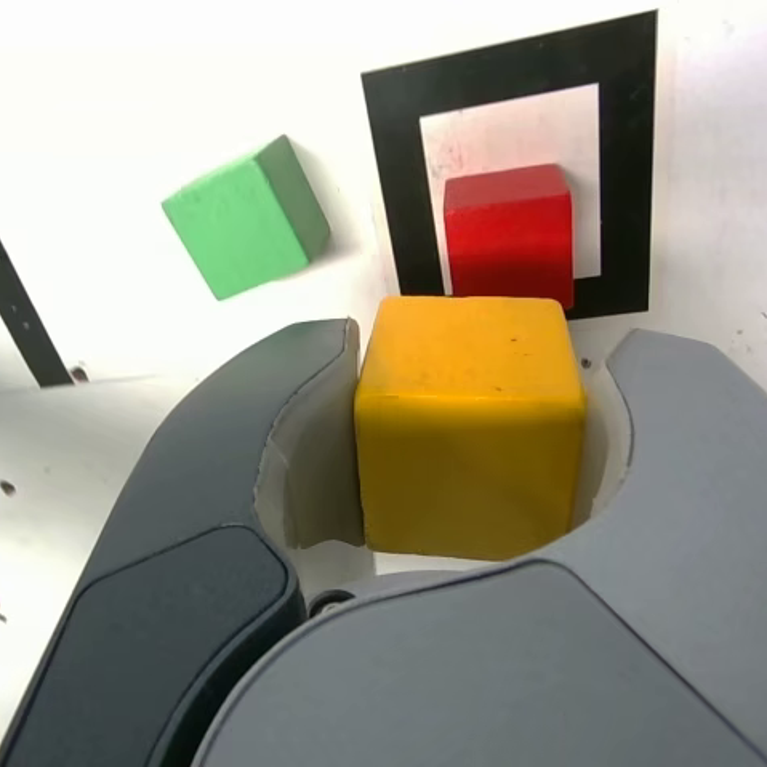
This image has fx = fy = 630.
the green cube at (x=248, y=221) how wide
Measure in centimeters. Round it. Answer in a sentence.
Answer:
To fit around the green cube at (x=248, y=221), the fingers should spread 5 cm.
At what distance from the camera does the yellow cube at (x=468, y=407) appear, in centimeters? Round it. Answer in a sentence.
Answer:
The yellow cube at (x=468, y=407) has a depth from the camera of 10 cm.
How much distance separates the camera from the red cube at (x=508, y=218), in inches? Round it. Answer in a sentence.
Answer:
In this image, the depth of the red cube at (x=508, y=218) is roughly 8 in.
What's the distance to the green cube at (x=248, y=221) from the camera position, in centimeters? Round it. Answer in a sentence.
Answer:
From the lens, the green cube at (x=248, y=221) is about 21 cm away.
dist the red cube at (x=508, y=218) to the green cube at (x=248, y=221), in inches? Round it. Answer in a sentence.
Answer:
Measured in 3D, the distance from the red cube at (x=508, y=218) to the green cube at (x=248, y=221) is 3 in.
